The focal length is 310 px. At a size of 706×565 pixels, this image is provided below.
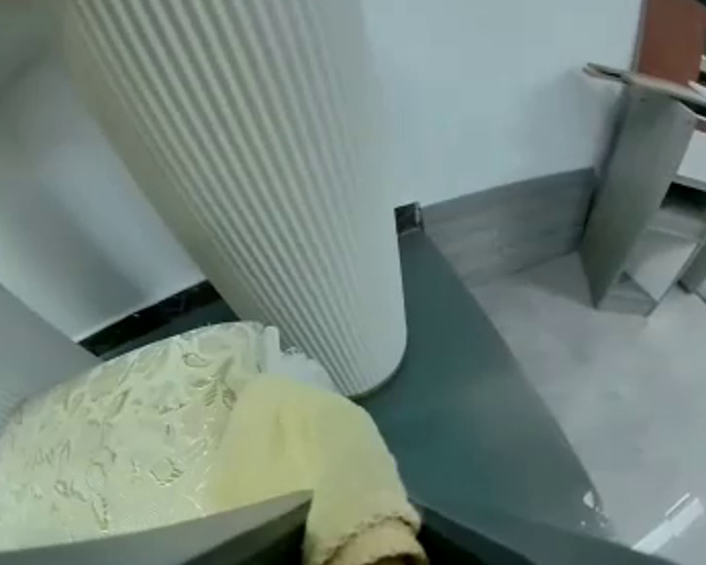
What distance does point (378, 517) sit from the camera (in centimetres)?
7.0

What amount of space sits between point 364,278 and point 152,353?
0.814 feet

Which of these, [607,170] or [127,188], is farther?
[607,170]

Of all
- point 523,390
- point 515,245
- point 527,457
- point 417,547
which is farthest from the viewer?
point 515,245

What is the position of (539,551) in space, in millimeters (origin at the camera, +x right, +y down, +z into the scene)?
(45, 62, 48)

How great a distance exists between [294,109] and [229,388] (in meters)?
0.201

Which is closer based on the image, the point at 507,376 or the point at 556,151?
the point at 507,376

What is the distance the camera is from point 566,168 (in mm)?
883

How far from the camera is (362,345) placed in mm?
468

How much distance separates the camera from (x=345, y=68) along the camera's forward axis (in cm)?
23.2

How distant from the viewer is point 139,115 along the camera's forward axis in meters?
0.195

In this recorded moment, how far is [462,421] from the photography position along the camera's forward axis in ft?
1.648

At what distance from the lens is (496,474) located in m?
0.425

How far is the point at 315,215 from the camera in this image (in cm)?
28.6

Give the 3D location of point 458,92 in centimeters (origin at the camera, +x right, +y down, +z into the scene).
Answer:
(24.1, -45.6, 67.3)

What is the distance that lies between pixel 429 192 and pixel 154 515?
0.856 m

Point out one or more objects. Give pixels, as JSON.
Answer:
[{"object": "bunched yellow cloth", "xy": [323, 472]}]

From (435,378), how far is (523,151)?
0.702 metres
